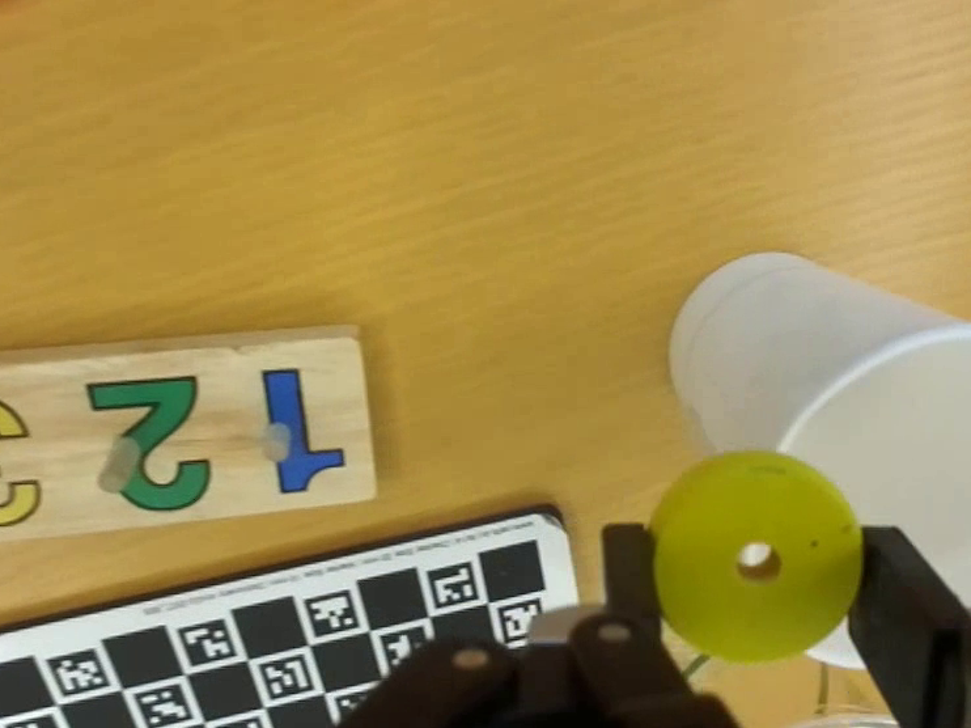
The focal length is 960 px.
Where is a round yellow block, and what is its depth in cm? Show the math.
Position in the image: (754, 520)
Edge pixels: (751, 452), (764, 661)
Size in pixels = sqrt((764 - 751)**2 + (661 - 452)**2) = 209 px
Physical size ~ 3.6 cm
Distance from the camera = focal length * physical size / size in pixels = 960 * 3.6 / 209 = 16.5 cm
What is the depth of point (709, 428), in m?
0.254
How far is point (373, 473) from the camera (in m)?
0.289
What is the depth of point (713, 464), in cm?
16.3
